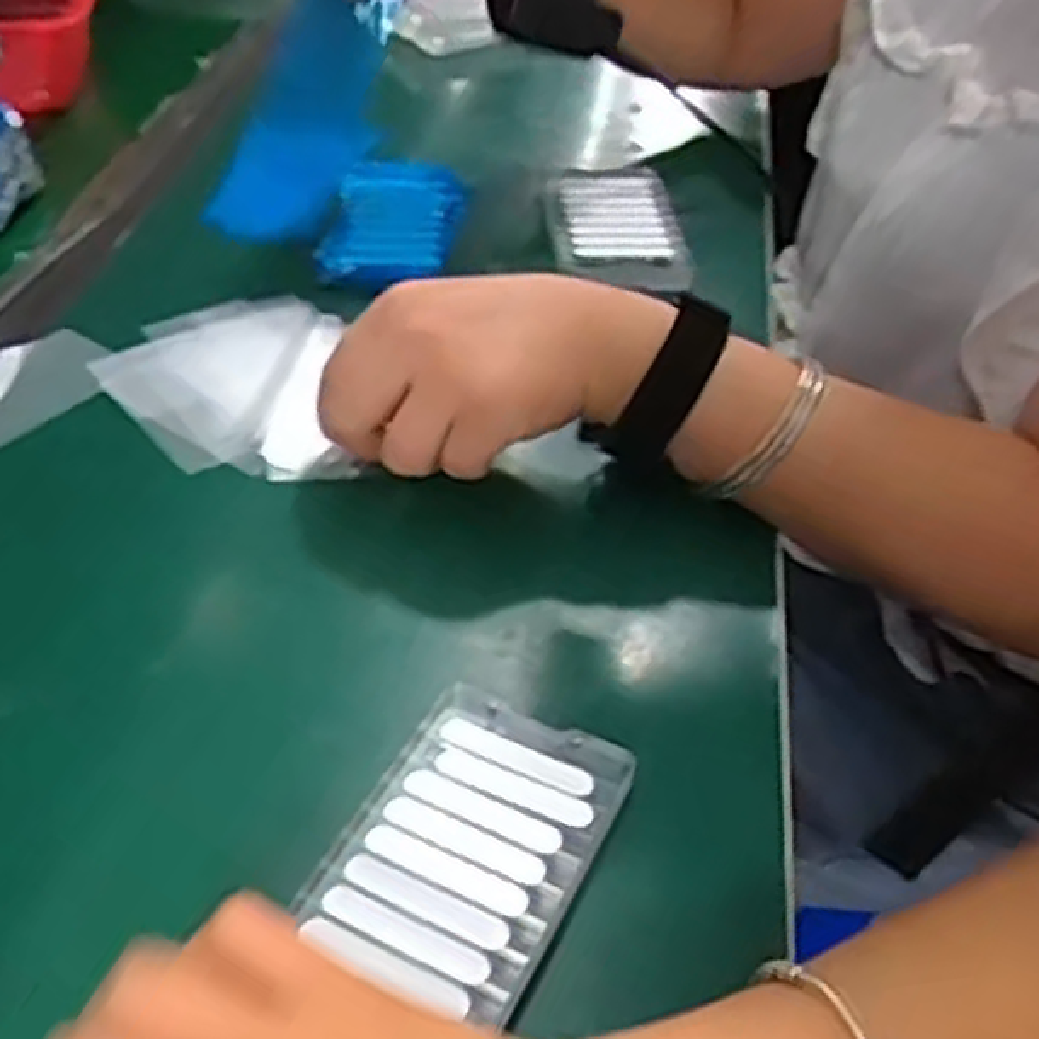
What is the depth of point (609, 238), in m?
0.647
